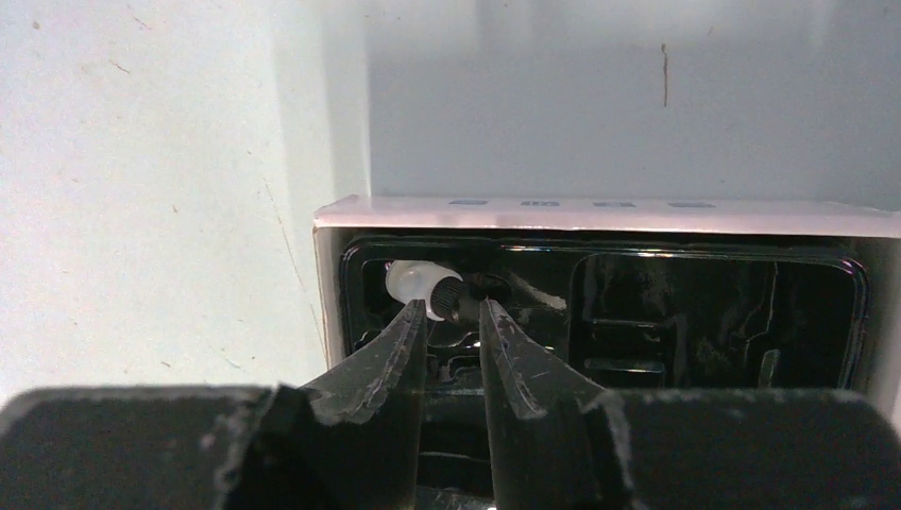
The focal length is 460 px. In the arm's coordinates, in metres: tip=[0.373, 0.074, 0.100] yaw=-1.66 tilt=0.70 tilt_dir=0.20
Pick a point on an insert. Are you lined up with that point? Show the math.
Insert: pixel (701, 287)
Spot straight below the gripper: (472, 282)
Error right in the image ~ 0.094 m
Error up in the image ~ -0.006 m
Image right, in the arm's axes = (cos(yaw), sin(yaw)) = (cos(-1.66), sin(-1.66)) = (-0.089, -0.996)
Image up, in the arm's axes = (-sin(yaw), cos(yaw)) = (0.996, -0.089)
Move = error right * image right + error up * image up = 0.094 * (-0.089, -0.996) + (-0.006) * (0.996, -0.089) = (-0.014, -0.093) m
Goal = tip + move = (0.373, 0.074) + (-0.014, -0.093) = (0.359, -0.019) m
Distance to move = sqrt((-0.014)**2 + (-0.093)**2) = 0.094 m
Lined up (within 0.02 m)? 0.094 >= 0.02, so no
